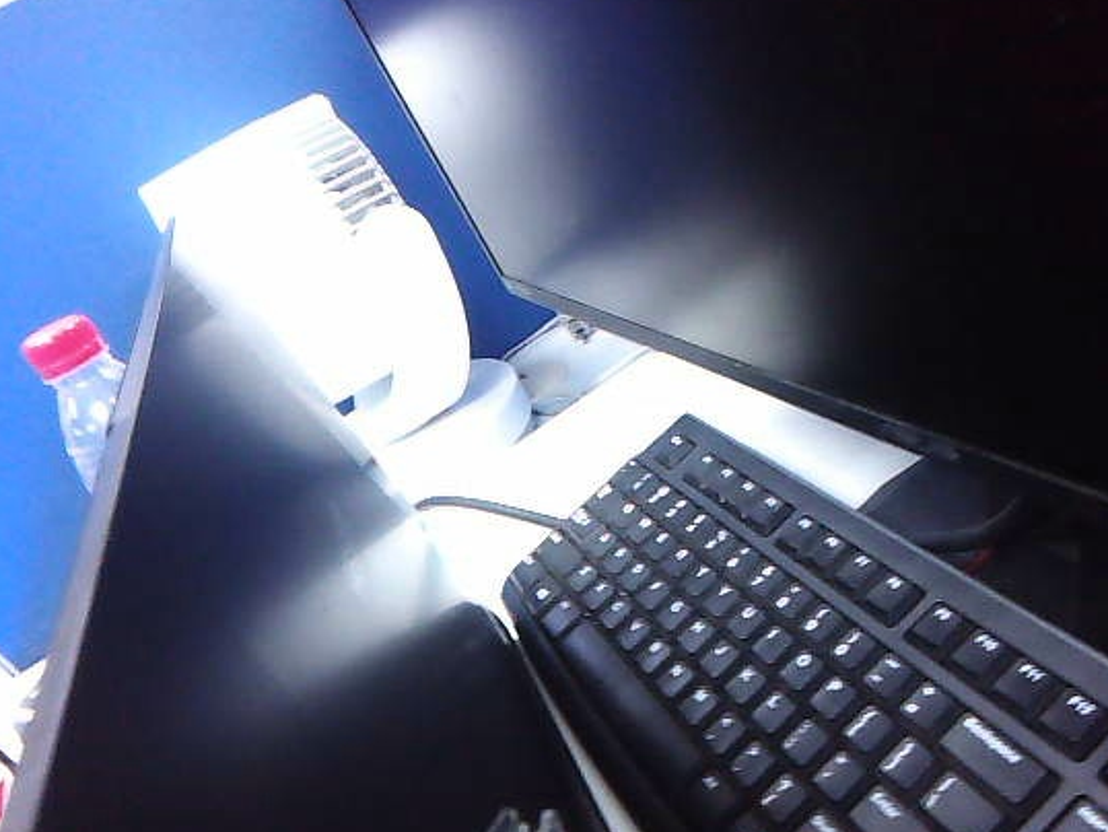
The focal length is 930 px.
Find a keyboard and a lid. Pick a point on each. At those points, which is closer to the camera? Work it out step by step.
Keyboard: pixel (872, 760), depth ≈ 31.7 cm
Lid: pixel (64, 340), depth ≈ 44.5 cm
Depths: 31.7 < 44.5
Closer to the camera: keyboard
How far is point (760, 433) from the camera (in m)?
0.535
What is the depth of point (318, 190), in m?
0.606
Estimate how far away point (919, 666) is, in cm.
33.1
